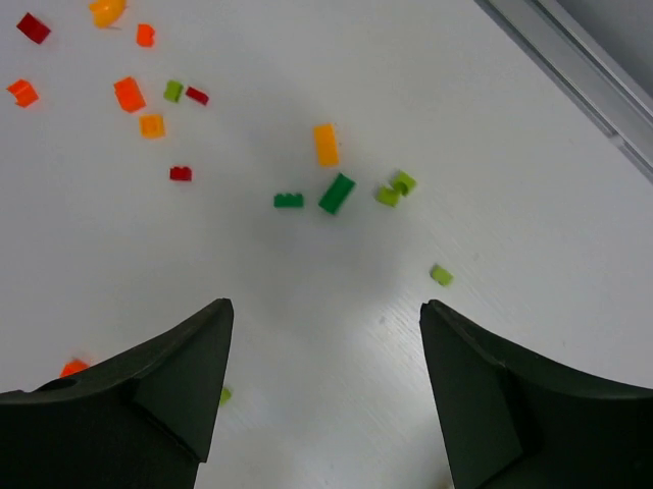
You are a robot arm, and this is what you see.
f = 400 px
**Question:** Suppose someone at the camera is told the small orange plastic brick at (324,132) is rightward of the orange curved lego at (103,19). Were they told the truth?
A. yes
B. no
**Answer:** A

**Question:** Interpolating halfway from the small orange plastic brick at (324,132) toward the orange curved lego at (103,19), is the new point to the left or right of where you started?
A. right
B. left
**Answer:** B

